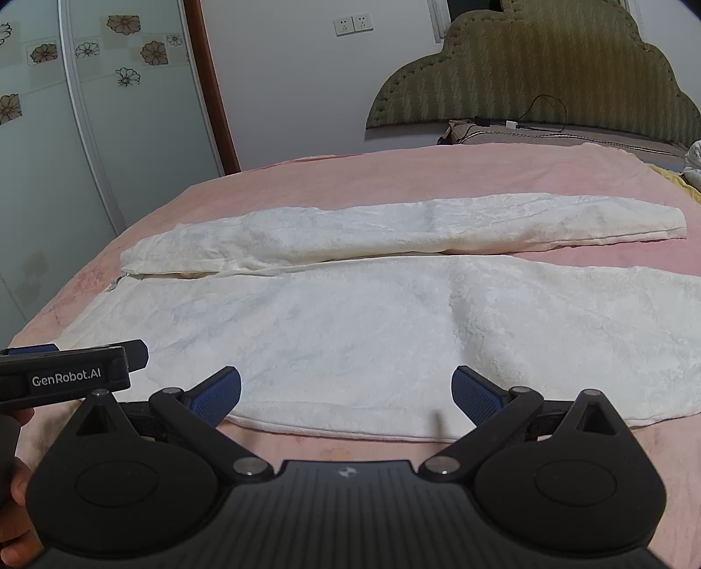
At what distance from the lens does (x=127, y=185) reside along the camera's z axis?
100.4cm

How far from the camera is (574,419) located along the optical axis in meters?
0.066

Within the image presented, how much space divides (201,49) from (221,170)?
0.770 metres

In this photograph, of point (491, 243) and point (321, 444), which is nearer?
point (321, 444)

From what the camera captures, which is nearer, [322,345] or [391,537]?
[391,537]

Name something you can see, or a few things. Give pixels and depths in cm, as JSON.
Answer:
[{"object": "padded headboard", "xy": [525, 74], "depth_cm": 109.5}]

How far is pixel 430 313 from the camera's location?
9.59 inches

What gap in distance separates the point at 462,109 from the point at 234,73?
1209 millimetres

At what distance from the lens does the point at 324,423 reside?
0.183m

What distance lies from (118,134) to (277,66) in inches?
34.62

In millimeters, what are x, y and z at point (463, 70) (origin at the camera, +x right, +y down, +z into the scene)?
(500, -1043, 1164)

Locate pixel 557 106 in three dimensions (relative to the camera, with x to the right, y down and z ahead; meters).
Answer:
(0.980, -0.928, 1.149)

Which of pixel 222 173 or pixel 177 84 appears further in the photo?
pixel 222 173

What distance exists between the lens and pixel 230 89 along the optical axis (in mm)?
1452

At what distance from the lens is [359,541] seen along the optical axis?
40mm

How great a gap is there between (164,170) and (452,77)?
4.485 ft

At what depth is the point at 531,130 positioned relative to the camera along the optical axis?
1.141 meters

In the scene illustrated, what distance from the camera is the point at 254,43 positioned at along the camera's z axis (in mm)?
1275
